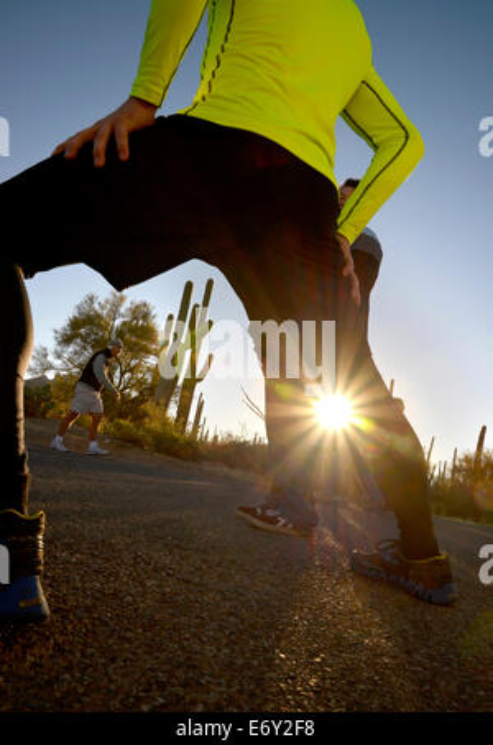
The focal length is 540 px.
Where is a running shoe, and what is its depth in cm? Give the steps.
Location: (408, 573)
Edge pixels: (352, 553), (456, 591)
Size in the image = √((456 − 352)² + (591 − 553)²) = 111 px
True size ≈ 30.7 cm
Depth = focal length × true size ÷ size in the image = 540 × 30.7 ÷ 111 = 149.4 cm
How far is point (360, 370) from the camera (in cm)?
150.4
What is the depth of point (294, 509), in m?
1.962
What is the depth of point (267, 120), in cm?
119.9
